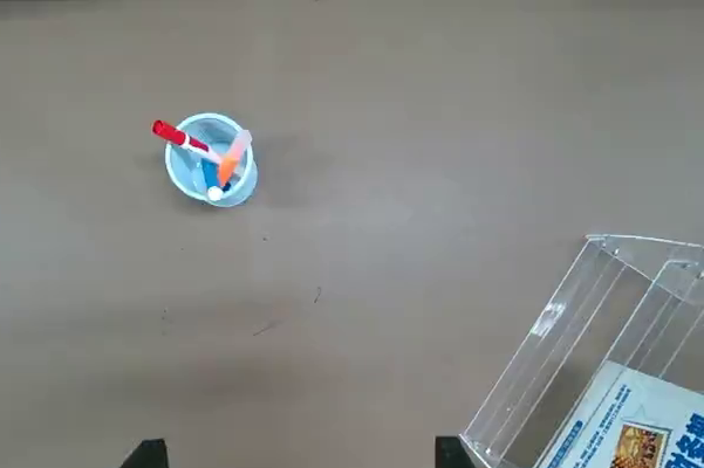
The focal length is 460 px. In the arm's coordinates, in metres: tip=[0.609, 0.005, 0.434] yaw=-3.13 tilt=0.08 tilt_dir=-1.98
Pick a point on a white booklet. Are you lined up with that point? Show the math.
White booklet: at (627, 454)
Spot straight below the gripper: (314, 310)
Offset right in the image ≈ 0.307 m
Offset up in the image ≈ -0.129 m
Image right, in the arm's axes = (cos(yaw), sin(yaw)) = (cos(-3.13), sin(-3.13)) = (-1.000, -0.012)
Image up, in the arm's axes = (-sin(yaw), cos(yaw)) = (0.012, -1.000)
Move = offset right × image right + offset up × image up = 0.307 × (-1.000, -0.012) + (-0.129) × (0.012, -1.000) = (-0.309, 0.125) m
Target = tip + move = (0.609, 0.005) + (-0.309, 0.125) = (0.300, 0.130) m
Length of the move = √((-0.309)² + 0.125²) = 0.333 m
Lined up (within 0.02 m)? 0.333 ≥ 0.02, so no
